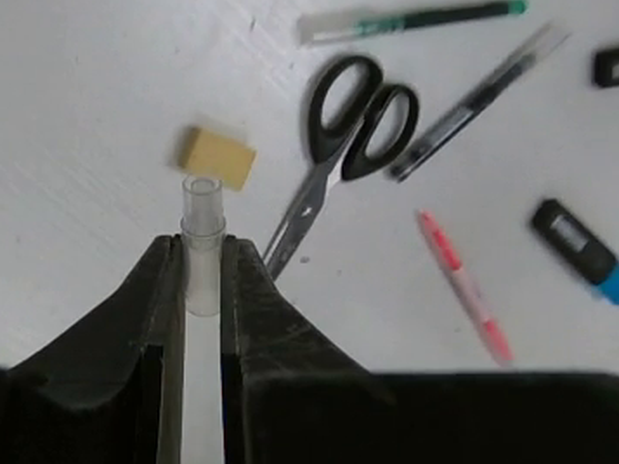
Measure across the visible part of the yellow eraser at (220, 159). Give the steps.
Actual size ≈ 3.3 cm
Endpoints: (187, 147), (249, 170)
Apparent size = √((249 − 187)² + (170 − 147)²) = 66 px
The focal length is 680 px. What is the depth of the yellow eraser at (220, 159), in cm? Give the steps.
Distance from the camera = focal length × actual size / apparent size = 680 × 3.3 / 66 = 34.0 cm
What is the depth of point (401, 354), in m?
0.415
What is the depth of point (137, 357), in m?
0.082
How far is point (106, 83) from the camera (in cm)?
30.9
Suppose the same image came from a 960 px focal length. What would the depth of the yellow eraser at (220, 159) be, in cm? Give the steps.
Distance from the camera = focal length × actual size / apparent size = 960 × 3.3 / 66 = 48.0 cm
